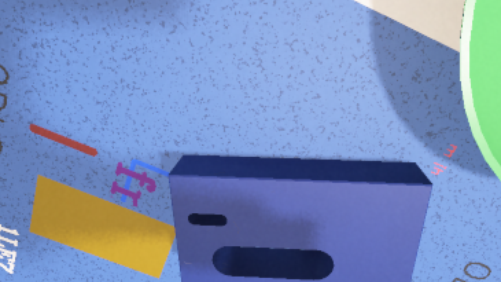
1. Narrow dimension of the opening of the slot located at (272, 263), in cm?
~1.5cm
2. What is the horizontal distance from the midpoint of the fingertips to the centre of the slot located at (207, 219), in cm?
~2.9cm
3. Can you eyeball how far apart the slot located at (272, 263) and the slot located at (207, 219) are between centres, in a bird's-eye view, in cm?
~3.0cm
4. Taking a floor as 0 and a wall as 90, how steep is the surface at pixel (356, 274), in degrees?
~0°
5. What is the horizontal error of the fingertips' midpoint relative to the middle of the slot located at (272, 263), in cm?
~0.7cm
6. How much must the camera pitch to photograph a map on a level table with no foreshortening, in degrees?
~21°
